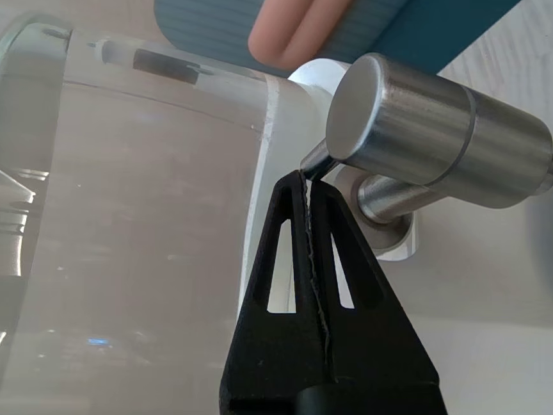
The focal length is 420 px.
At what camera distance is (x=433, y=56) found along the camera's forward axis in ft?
3.281

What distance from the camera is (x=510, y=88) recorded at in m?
0.407

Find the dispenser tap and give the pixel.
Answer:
(441,141)

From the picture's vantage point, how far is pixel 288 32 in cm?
100.9

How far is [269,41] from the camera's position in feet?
3.377

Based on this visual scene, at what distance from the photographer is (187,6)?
0.943m

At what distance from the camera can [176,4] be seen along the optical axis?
0.939 metres

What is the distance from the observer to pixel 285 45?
1057mm

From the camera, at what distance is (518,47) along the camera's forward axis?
1.332 feet
